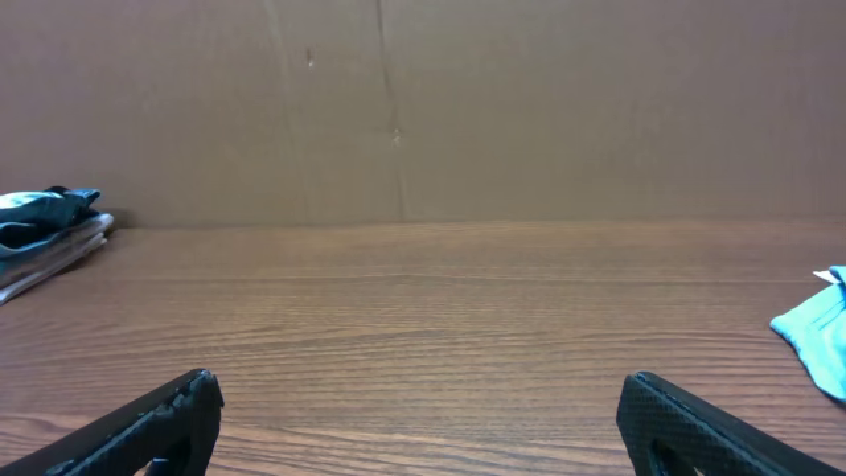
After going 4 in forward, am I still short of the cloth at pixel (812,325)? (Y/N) Y
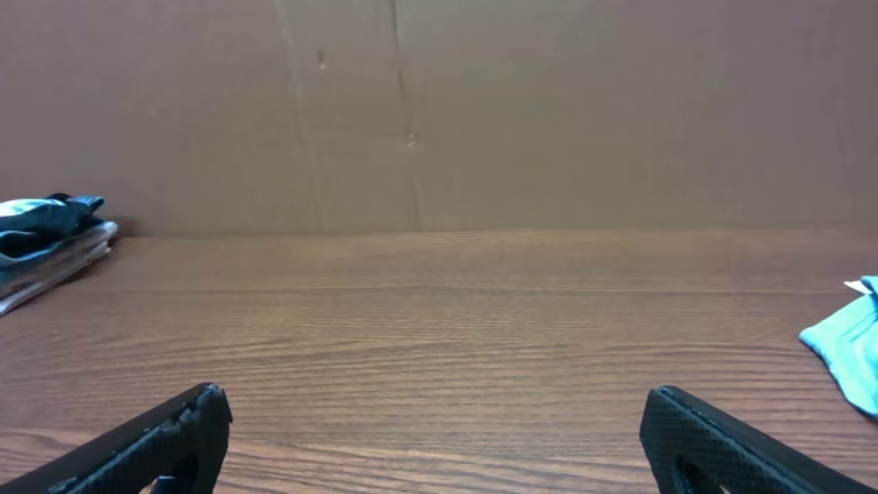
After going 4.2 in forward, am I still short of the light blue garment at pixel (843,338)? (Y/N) Y
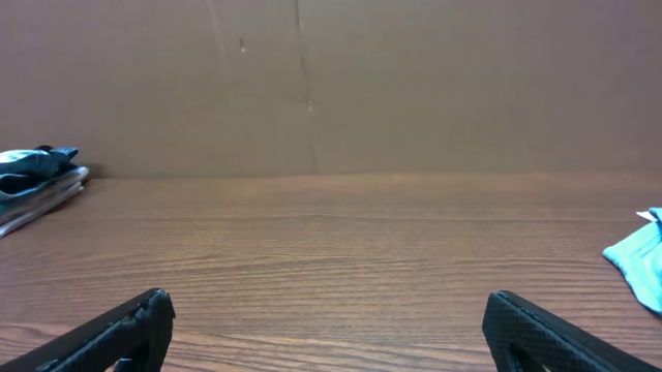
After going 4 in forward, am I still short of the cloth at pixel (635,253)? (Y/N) Y
